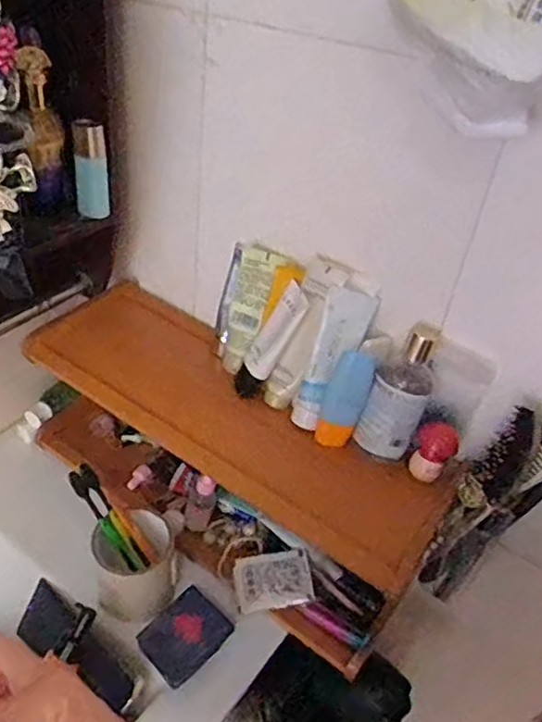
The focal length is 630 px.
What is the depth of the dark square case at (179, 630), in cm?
66.1
